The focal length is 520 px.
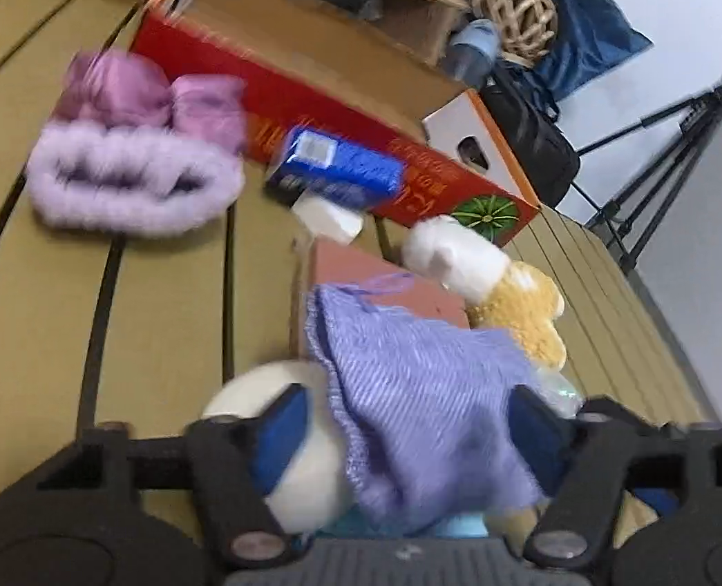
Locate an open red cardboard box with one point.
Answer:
(344, 112)

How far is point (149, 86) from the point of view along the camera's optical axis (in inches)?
9.25

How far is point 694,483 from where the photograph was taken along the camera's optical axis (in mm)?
66

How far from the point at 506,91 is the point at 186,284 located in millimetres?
580

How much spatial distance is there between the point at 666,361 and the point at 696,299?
73.88 inches

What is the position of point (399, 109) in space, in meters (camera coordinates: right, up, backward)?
(0.041, 0.207, -0.554)

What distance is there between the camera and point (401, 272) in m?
0.29

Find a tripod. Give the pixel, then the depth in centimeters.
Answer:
(690, 140), 97.5 centimeters

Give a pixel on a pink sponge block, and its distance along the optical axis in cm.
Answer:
[372,271], 27.5 cm

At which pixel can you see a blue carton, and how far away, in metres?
(338, 168), 0.294 metres

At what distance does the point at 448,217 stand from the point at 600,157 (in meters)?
1.20

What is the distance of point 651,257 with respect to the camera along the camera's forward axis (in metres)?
2.28

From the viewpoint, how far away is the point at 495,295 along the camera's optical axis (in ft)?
1.07

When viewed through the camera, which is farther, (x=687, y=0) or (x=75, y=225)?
(x=687, y=0)

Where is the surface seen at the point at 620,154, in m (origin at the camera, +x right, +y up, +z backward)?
(0.748, 0.402, -1.325)

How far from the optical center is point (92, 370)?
0.18 metres

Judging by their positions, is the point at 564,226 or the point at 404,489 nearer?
the point at 404,489

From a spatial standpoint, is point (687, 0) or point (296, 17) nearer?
point (296, 17)

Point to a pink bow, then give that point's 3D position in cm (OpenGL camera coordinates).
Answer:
[137, 92], at (-11.5, 9.9, -22.9)

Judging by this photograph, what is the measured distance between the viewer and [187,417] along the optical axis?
0.643 ft

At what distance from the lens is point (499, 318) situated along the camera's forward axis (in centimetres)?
31.3

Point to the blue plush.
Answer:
[462,527]

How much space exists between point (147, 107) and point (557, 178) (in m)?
0.81
